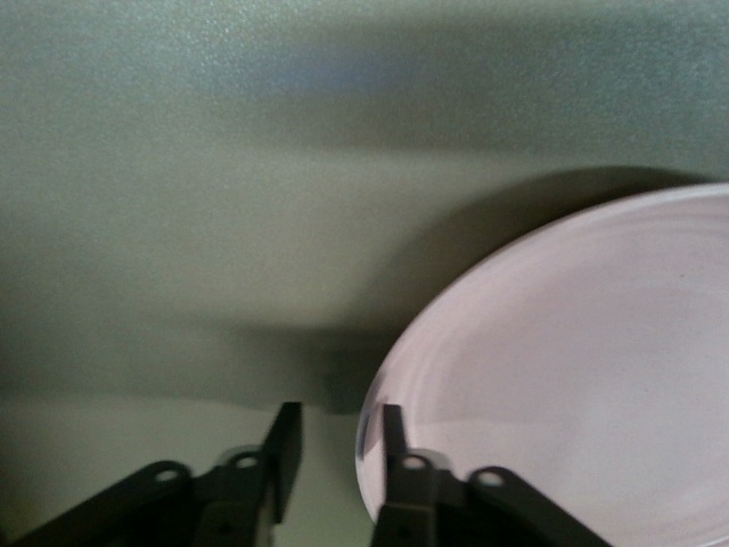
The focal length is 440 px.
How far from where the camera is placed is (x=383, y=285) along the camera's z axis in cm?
15.1

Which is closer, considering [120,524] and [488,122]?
[120,524]

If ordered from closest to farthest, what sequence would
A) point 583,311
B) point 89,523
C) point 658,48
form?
point 89,523
point 658,48
point 583,311

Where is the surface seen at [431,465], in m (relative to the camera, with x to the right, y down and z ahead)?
(0.017, 0.050, 0.117)

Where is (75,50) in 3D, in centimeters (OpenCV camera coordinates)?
(-8.1, -6.3, 12.2)

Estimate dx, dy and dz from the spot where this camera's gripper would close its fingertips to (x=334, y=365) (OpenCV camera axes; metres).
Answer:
(-0.002, -0.029, 0.003)

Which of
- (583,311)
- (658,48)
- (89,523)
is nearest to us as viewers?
(89,523)

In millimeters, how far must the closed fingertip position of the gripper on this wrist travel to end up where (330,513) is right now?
64

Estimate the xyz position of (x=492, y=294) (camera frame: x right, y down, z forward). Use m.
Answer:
(0.040, 0.005, 0.142)

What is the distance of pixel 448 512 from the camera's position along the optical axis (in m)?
0.11

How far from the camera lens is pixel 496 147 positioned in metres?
0.13

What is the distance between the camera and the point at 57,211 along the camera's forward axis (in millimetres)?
144

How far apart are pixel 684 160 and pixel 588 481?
13.1 cm

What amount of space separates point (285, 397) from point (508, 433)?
0.291 ft

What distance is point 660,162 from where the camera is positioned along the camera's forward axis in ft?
0.42

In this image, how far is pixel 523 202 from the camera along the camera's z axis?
5.33 inches

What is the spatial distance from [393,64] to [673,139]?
8.2 cm

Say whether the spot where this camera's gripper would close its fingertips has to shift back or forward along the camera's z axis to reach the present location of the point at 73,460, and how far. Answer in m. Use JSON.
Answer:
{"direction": "forward", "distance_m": 0.035}

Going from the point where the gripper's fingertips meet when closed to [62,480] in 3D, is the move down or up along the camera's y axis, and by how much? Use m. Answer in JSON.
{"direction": "down", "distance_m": 0.032}

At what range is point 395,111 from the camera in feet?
0.41

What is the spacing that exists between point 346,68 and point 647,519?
0.712ft

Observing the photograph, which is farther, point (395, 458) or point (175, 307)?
point (175, 307)

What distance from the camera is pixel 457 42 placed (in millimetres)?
116

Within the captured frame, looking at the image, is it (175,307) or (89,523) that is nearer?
(89,523)

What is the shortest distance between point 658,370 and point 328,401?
0.400 feet

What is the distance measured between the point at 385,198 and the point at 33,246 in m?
0.12

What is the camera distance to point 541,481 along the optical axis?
183mm
